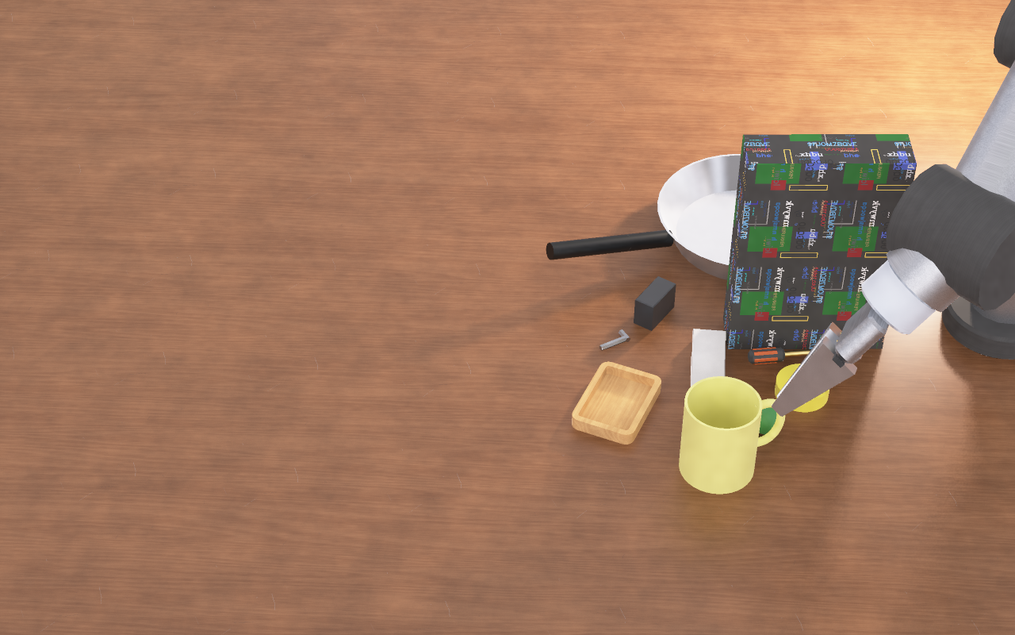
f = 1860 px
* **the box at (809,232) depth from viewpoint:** 2.2 metres
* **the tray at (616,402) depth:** 2.2 metres
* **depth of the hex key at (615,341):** 2.3 metres
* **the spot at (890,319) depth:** 1.9 metres
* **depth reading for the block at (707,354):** 2.2 metres
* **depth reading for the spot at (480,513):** 2.1 metres
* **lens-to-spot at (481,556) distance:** 2.0 metres
